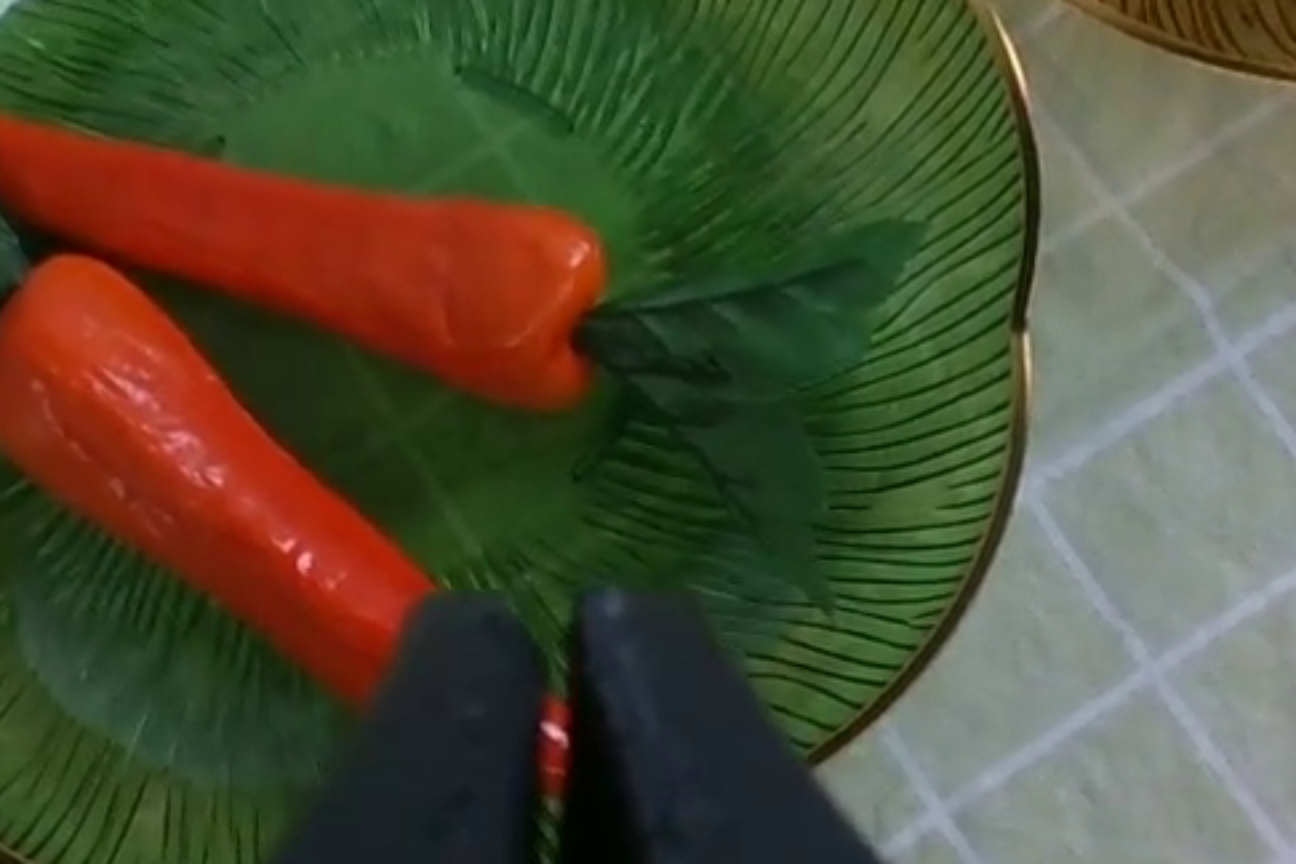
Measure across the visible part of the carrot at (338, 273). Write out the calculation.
True size ~ 11.6 cm
Edge pixels: (15, 217), (583, 317)
Size in the image = sqrt((583 - 15)**2 + (317 - 217)**2) = 577 px
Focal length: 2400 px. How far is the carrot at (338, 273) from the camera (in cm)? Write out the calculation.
Depth = focal length * true size / size in the image = 2400 * 11.6 / 577 = 48.2 cm
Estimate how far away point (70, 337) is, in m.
0.45
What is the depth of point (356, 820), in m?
0.09
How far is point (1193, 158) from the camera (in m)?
0.48
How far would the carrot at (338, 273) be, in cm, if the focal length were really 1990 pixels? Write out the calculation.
Depth = focal length * true size / size in the image = 1990 * 11.6 / 577 = 40.0 cm
